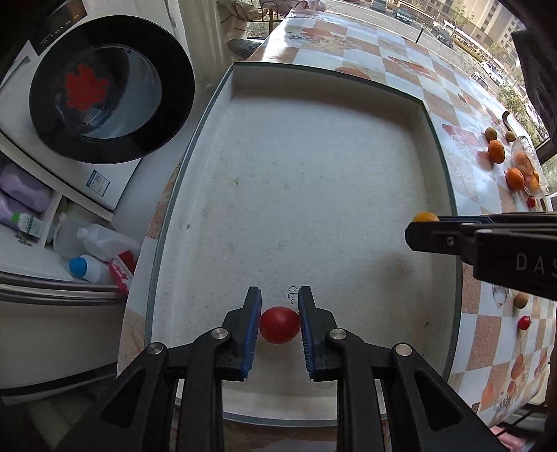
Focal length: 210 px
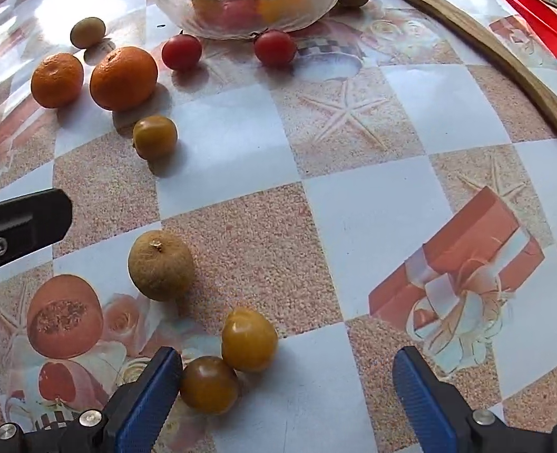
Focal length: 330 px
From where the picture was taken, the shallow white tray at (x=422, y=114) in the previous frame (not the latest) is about 0.164 meters away.
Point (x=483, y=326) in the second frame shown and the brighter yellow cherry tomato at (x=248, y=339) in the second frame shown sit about 0.106 meters from each other.
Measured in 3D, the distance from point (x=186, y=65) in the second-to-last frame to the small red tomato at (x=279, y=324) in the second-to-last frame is 0.502 meters.
